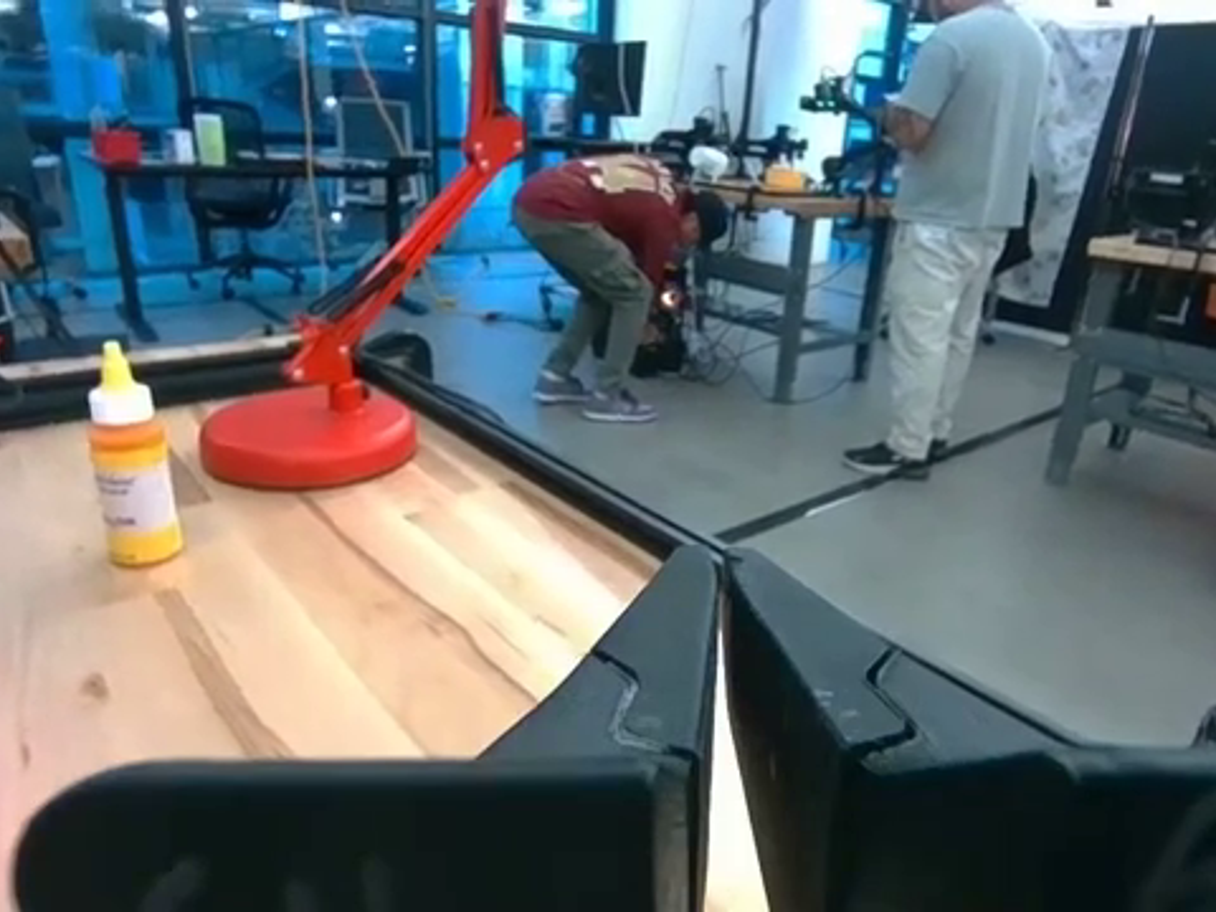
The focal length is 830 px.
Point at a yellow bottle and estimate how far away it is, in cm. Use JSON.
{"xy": [127, 429], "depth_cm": 42.3}
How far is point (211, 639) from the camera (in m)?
0.391
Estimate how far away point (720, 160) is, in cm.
296.2
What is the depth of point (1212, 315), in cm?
233.5
